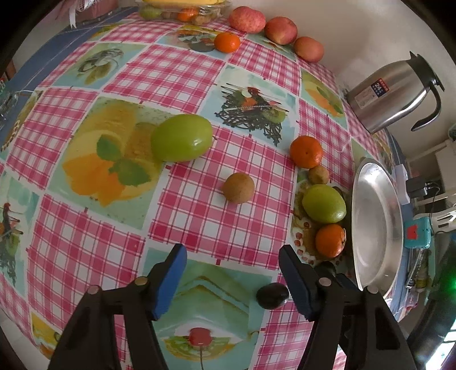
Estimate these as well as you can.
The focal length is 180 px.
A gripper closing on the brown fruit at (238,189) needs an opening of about 0.026 m.
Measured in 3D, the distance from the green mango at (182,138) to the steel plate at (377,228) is 0.335 m.
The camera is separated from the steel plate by 0.232 m.
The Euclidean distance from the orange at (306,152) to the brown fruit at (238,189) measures 0.087 m.
